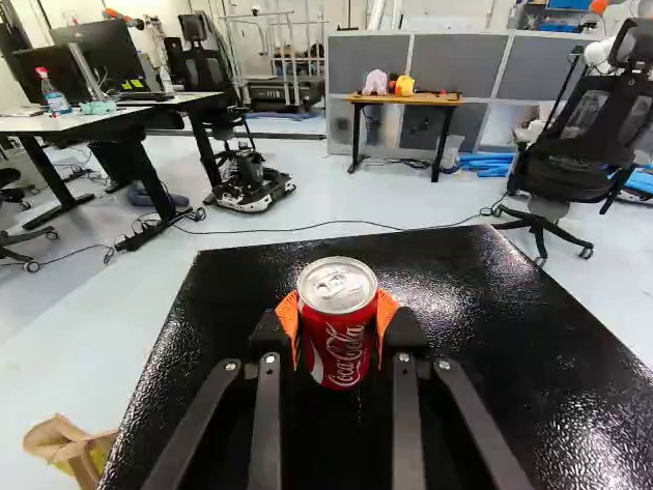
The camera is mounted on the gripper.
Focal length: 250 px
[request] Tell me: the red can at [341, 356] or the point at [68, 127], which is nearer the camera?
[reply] the red can at [341, 356]
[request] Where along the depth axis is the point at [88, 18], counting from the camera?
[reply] 5.08 meters
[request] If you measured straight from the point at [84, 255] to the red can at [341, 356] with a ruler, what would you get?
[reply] 2.26 meters
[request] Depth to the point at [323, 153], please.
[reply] 3.27 meters
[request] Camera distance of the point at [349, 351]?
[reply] 0.17 meters
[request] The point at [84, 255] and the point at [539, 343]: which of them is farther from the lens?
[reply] the point at [84, 255]
